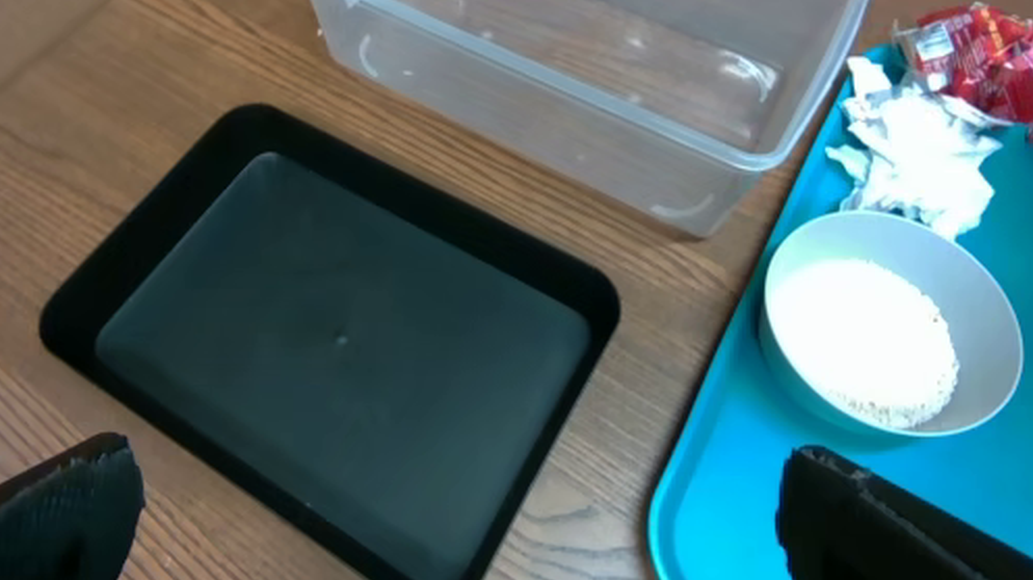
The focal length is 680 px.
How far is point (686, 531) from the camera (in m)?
0.332
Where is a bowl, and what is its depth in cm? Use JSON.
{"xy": [859, 233], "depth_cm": 36.8}
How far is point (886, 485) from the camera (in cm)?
7.8
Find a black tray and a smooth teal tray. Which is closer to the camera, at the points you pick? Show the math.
Black tray: pixel (346, 333), depth ≈ 39.1 cm
Smooth teal tray: pixel (1025, 477), depth ≈ 33.8 cm
Compare the depths: 33.8 < 39.1
Closer to the camera: smooth teal tray
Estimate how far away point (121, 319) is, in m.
0.400
